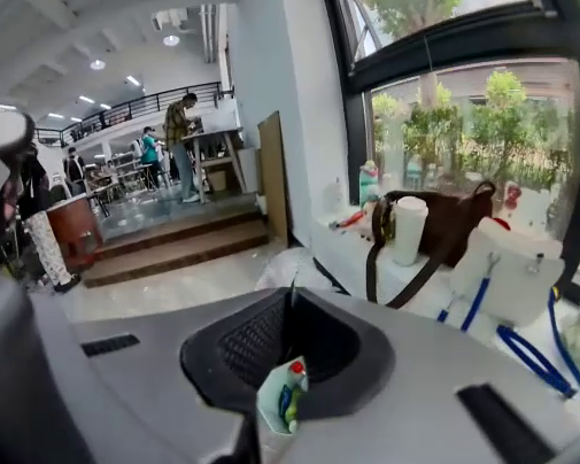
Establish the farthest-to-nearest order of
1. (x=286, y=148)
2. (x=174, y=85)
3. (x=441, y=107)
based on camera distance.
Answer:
1. (x=174, y=85)
2. (x=286, y=148)
3. (x=441, y=107)

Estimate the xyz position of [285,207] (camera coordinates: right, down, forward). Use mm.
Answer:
(-32, -173, 1199)

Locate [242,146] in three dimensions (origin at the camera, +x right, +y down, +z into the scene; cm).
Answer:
(-72.3, -127.5, 234.3)

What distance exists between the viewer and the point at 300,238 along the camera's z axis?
1.190m

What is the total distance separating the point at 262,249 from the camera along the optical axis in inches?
53.35

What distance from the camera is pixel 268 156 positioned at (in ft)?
4.282

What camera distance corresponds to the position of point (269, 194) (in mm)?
1536

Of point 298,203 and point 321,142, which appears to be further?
point 298,203

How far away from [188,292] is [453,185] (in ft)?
5.046

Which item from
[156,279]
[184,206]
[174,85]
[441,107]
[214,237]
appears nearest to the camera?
[441,107]

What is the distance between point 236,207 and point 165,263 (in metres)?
0.855

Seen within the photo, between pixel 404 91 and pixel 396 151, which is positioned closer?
pixel 404 91

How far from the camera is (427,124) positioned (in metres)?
0.513

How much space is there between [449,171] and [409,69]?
45.6cm

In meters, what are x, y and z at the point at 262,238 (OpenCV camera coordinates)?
(-0.223, 0.053, 1.397)

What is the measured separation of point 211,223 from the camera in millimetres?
1503

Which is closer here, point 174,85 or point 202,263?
point 202,263

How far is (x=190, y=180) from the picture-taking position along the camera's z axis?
1.941 metres

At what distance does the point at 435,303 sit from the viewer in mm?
335

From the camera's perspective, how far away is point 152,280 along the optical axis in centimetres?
110.3

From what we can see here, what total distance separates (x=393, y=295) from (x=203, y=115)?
2.169 metres

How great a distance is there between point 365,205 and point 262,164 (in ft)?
4.049

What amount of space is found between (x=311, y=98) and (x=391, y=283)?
0.788m
